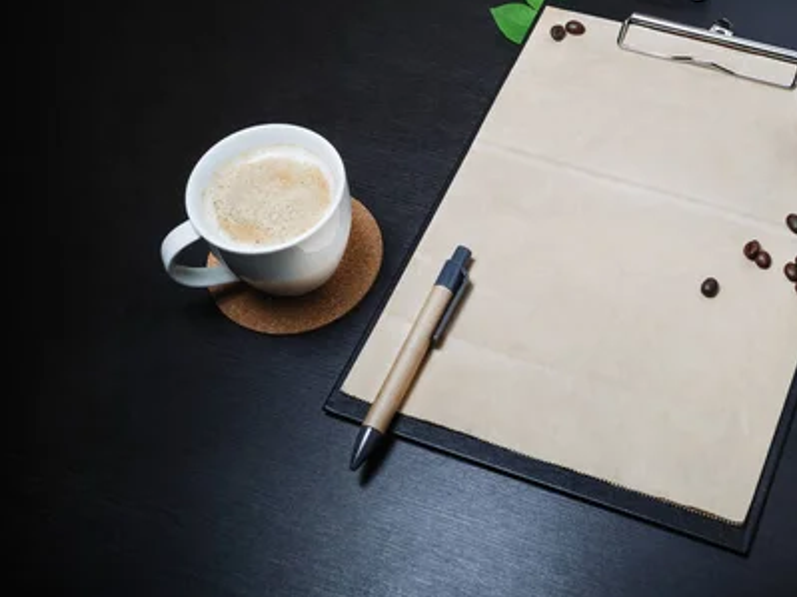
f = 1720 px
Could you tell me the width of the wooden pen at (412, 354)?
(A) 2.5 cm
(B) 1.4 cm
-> B
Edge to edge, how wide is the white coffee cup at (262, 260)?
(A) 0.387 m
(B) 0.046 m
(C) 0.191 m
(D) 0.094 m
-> D
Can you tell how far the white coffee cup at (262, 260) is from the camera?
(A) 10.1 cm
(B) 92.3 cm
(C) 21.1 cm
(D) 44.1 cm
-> B
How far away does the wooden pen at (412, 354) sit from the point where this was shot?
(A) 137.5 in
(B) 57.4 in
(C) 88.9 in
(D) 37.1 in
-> D
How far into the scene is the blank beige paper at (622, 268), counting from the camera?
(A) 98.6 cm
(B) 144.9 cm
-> A
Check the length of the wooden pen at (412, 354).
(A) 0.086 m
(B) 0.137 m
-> B
